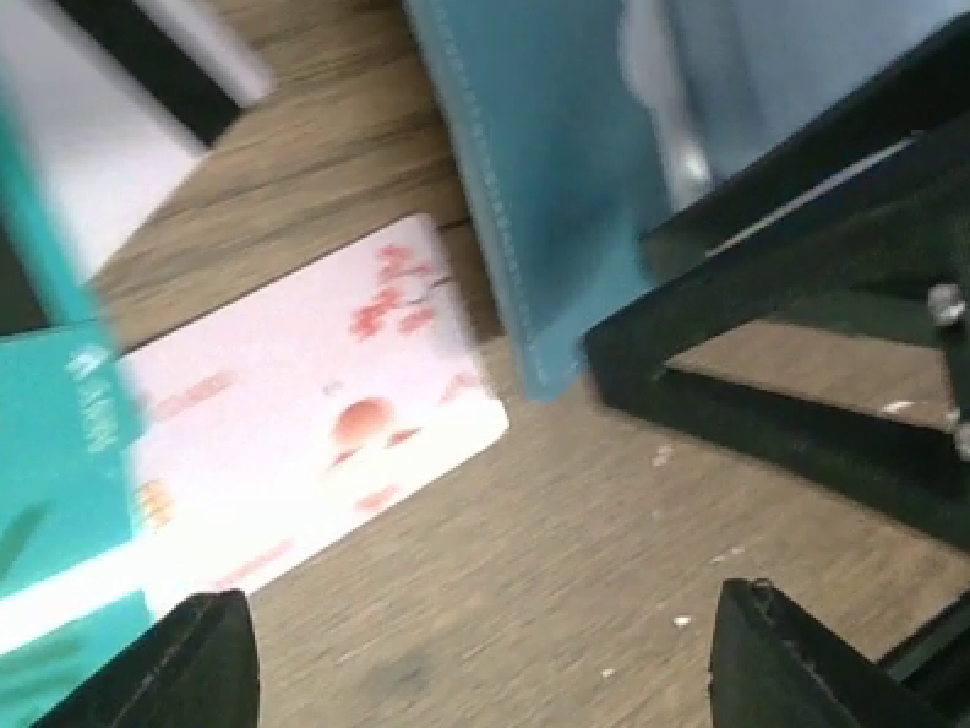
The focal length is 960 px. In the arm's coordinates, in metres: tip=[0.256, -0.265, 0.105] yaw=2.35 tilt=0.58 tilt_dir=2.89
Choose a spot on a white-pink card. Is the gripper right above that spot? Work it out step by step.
White-pink card: at (327, 395)
Spot straight below the gripper: (231, 415)
Gap right in the picture ≈ 0.019 m
Gap up in the picture ≈ 0.001 m
Picture right, in the arm's axes = (cos(yaw), sin(yaw)) = (cos(2.35), sin(2.35)) = (-0.703, 0.711)
Picture up, in the arm's axes = (-sin(yaw), cos(yaw)) = (-0.711, -0.703)
Move = gap right × picture right + gap up × picture up = 0.019 × (-0.703, 0.711) + 0.001 × (-0.711, -0.703) = (-0.014, 0.013) m
Target = tip + move = (0.256, -0.265) + (-0.014, 0.013) = (0.242, -0.252) m
Distance to move = √((-0.014)² + 0.013²) = 0.019 m
Lined up (within 0.02 m)? 0.019 < 0.02, so yes
